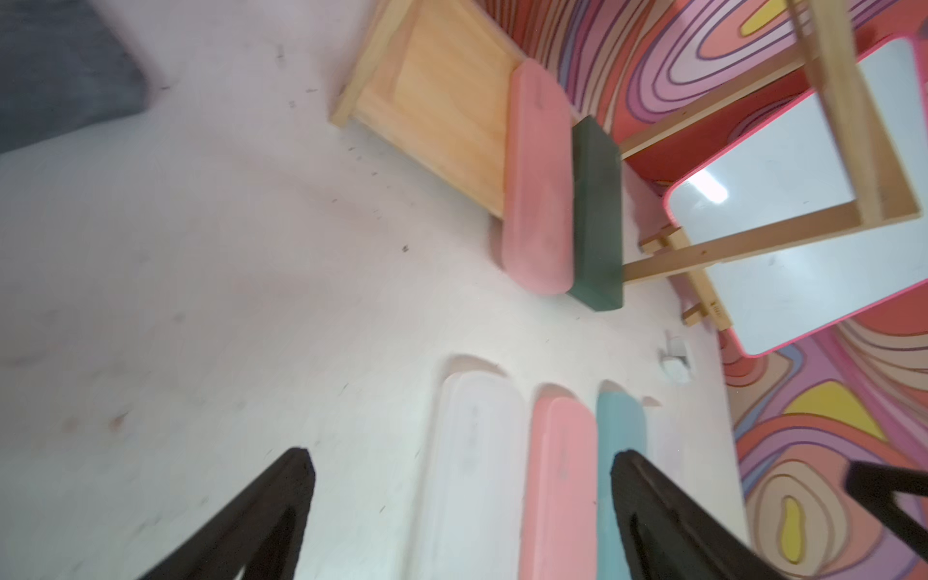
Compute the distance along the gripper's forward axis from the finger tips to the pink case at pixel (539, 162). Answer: 240 millimeters.
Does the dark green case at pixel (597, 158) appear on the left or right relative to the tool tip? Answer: Right.
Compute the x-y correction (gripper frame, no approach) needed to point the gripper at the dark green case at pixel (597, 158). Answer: Right by 140 millimeters, up by 45 millimeters.
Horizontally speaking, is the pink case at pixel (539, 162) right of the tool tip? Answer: Yes.
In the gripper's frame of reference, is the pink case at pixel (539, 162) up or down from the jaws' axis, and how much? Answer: Up by 50 millimeters.
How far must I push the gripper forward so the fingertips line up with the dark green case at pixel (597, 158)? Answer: 304 millimeters.
